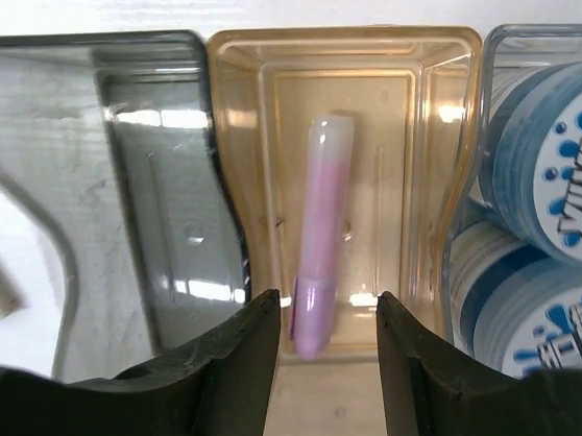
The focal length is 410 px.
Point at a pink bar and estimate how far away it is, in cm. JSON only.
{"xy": [332, 132], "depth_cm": 17.7}
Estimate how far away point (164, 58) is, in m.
0.168
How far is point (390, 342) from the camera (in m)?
0.103
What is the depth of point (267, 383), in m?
0.127
